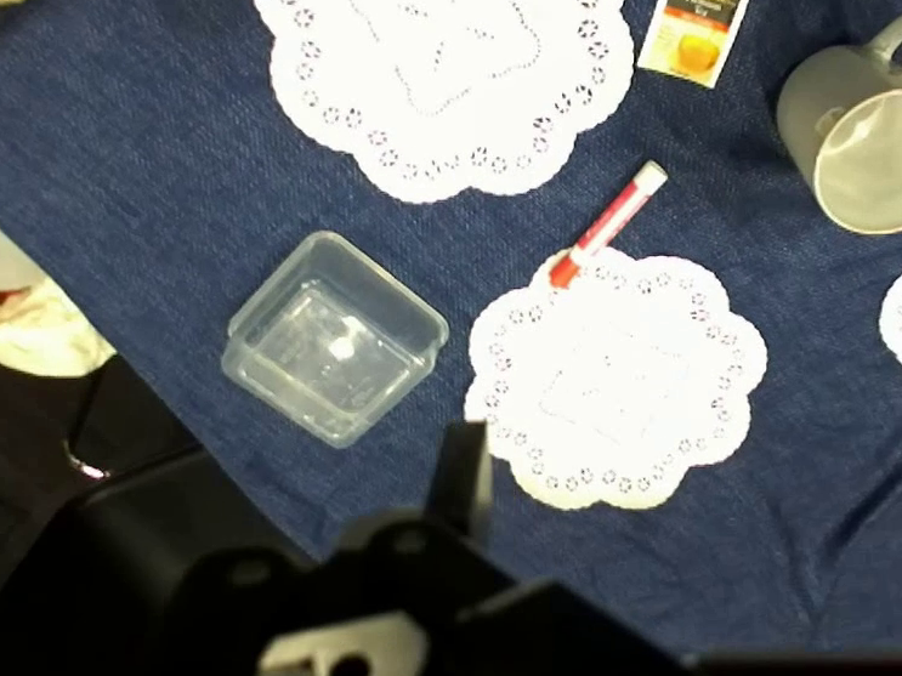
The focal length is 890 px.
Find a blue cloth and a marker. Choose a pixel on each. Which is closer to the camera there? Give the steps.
Blue cloth: pixel (821, 302), depth ≈ 71.9 cm
Marker: pixel (603, 225), depth ≈ 64.9 cm
Comparison: 64.9 < 71.9
Closer: marker
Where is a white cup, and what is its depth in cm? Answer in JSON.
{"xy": [828, 104], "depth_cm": 53.5}
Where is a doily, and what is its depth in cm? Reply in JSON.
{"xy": [616, 387], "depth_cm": 73.9}
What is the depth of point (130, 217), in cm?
64.2
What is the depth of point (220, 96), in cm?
59.8
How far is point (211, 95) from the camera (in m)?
0.597
